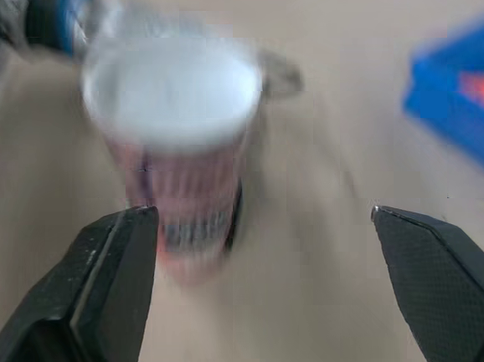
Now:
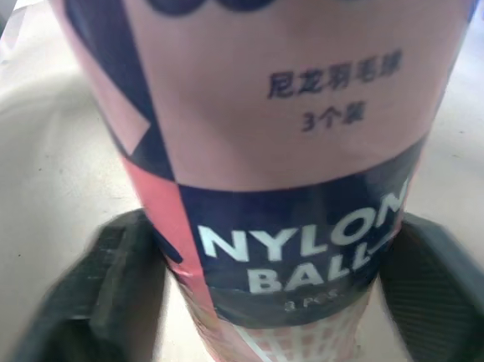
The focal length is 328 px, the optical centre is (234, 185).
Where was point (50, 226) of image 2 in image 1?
[96, 166]
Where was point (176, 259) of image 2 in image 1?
on the gripper
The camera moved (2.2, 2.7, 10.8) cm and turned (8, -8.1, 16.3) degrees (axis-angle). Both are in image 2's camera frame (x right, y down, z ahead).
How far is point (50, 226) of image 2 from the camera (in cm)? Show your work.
Same point in image 1: (96, 166)
Lens distortion: small
With the camera's turn undone = (96, 166) rotated by (-8, 8.1, -16.3) degrees = (153, 243)
Disparity in x = 153 - 50 = 103 px
Pixels from centre = 153 - 234 = -81 px
Depth = (focal length × move right - pixels from centre × move ahead) / disparity = (328 × 2.2 - (-81) × 10.8) / 103 = (721.6 - (-874.8)) / 103 = 1596.4 / 103 = 15.5 cm
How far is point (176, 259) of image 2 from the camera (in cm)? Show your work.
Same point in image 1: it moves with the camera, so can't triangulate
Depth by eye ≈ 6.4 cm
